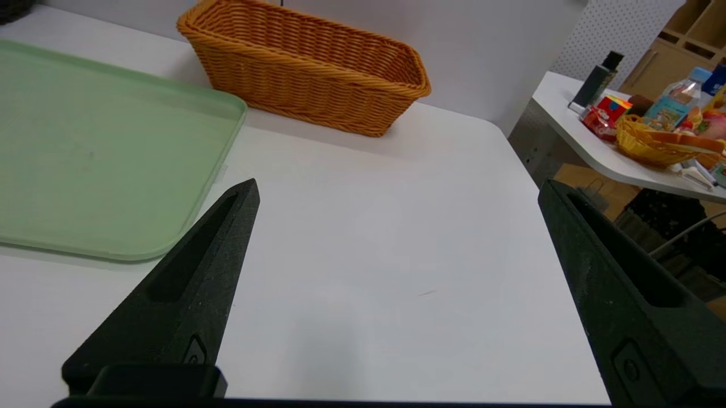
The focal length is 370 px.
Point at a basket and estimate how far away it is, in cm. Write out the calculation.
Position in the image: (324, 72)
Endpoints: (179, 31), (415, 99)
Size in pixels = √((415 - 179)² + (99 - 31)²) = 246 px
Actual size ≈ 26.1 cm
Distance = focal length · actual size / size in pixels = 370 · 26.1 / 246 = 39.3 cm
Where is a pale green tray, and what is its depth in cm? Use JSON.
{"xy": [117, 135], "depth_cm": 34.9}
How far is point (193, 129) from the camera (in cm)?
38.9
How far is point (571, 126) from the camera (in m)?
0.760
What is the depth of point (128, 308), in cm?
6.9
